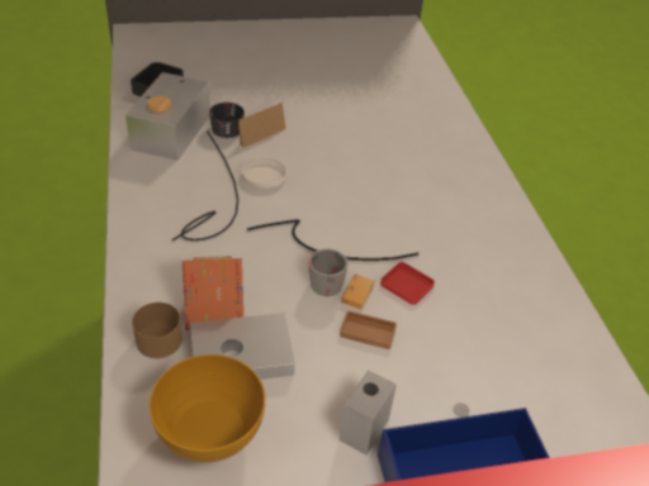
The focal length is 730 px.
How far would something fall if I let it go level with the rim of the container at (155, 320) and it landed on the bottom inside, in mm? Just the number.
40
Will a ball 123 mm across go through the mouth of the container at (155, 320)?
nope
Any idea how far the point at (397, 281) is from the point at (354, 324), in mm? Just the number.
115
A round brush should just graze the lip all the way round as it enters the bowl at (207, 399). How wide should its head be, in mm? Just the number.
132
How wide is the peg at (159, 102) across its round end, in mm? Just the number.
40
